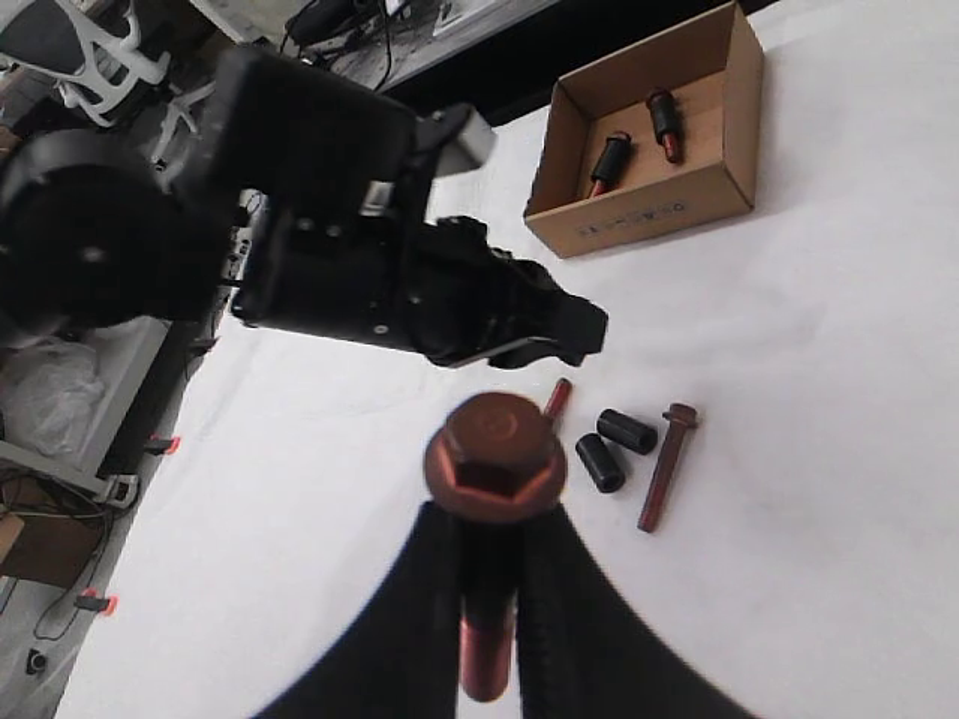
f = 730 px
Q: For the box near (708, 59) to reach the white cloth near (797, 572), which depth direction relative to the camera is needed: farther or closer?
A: Closer
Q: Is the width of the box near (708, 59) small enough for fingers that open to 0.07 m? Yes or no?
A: No
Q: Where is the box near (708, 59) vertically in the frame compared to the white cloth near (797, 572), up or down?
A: Up
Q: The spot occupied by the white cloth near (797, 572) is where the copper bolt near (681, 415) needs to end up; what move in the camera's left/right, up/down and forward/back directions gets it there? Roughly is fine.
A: Right by 0.04 m; down by 0.07 m; back by 0.07 m
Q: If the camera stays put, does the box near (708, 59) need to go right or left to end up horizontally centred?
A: Left
